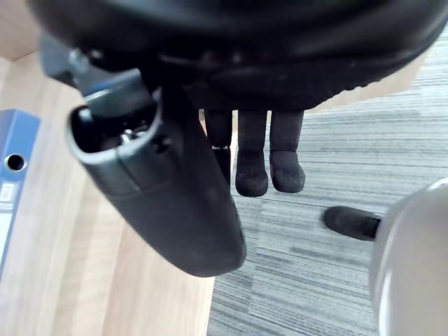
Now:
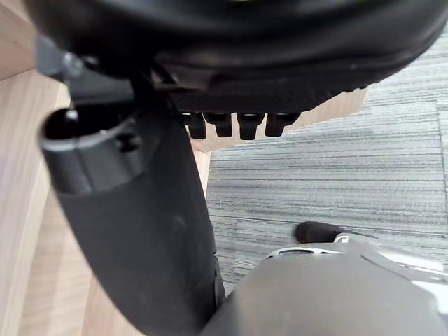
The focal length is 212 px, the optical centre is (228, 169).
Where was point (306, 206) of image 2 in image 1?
[337, 190]
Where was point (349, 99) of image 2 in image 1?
[397, 77]
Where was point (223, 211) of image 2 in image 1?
hidden
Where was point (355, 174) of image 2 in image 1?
[395, 159]
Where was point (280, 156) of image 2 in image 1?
[312, 137]
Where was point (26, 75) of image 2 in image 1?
hidden
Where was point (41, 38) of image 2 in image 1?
on the gripper
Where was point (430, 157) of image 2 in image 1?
out of view
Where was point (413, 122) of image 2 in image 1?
out of view
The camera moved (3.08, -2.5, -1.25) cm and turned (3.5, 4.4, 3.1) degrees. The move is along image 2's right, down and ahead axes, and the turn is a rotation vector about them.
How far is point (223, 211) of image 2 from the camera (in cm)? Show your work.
Match in image 1: hidden, so can't triangulate
Estimated depth ≈ 66.0 cm
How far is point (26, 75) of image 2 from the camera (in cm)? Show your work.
Match in image 1: hidden, so can't triangulate
Estimated depth ≈ 34.2 cm
